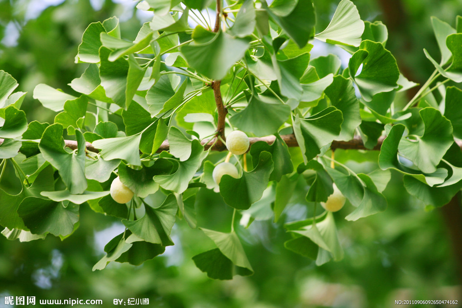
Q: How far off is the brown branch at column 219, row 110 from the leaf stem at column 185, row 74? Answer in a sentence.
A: A string stretched from the leaf stem at column 185, row 74 to the brown branch at column 219, row 110 would measure 0.05 m.
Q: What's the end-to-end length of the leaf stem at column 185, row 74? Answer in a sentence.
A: The longest side of the leaf stem at column 185, row 74 is approximately 0.05 m.
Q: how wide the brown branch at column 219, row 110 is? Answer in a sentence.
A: From the image, the width of the brown branch at column 219, row 110 is estimated at 0.01 m.
